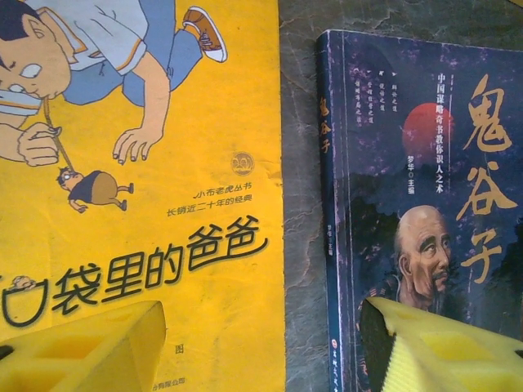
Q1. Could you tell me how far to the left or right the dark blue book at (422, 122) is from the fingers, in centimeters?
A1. 9.0 centimeters to the right

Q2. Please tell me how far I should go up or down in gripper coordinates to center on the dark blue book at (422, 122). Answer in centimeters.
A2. 3.1 centimeters up

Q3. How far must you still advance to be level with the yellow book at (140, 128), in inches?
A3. 2.0 inches

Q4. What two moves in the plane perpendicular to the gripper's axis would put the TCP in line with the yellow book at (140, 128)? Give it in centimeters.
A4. 4.6 centimeters to the left / 4.3 centimeters up

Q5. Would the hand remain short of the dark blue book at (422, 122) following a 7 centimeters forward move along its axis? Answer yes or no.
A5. yes

